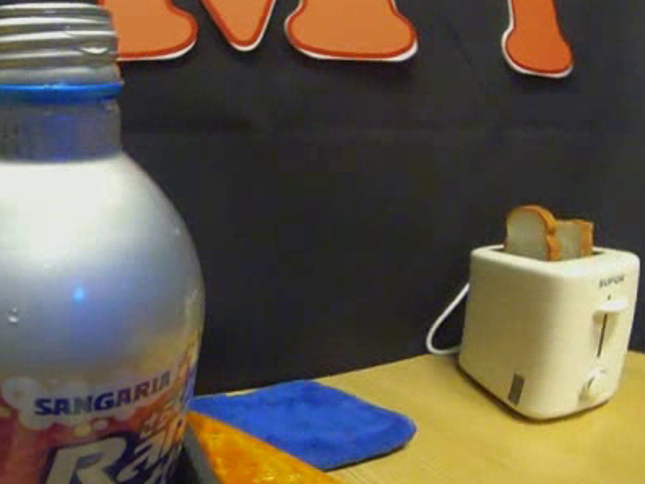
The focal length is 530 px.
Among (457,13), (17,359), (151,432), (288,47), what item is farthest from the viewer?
(457,13)

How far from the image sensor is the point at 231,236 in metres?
0.48

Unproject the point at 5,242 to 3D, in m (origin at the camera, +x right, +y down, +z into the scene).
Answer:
(-0.051, 0.001, 0.073)

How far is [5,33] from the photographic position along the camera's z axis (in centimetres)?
7.2

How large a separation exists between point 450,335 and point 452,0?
1.479 feet

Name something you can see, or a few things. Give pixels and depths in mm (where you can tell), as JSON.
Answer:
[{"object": "cloth", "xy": [304, 421], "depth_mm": 431}, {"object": "toaster", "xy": [548, 328]}, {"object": "silver water bottle", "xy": [54, 315]}]

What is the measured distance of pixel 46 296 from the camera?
74 millimetres

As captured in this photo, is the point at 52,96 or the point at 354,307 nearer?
the point at 52,96

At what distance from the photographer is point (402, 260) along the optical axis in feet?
1.91

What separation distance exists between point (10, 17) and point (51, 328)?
65 mm

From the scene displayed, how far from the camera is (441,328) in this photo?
652 mm

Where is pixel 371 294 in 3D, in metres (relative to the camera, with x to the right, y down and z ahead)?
(0.057, 0.063, 0.573)

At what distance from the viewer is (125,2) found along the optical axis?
0.41m

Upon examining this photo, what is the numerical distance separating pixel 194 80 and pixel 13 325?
416 millimetres

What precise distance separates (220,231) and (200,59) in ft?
0.59

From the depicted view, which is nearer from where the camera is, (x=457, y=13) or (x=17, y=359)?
(x=17, y=359)

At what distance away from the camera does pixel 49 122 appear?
78 millimetres

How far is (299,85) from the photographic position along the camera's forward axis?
488 millimetres
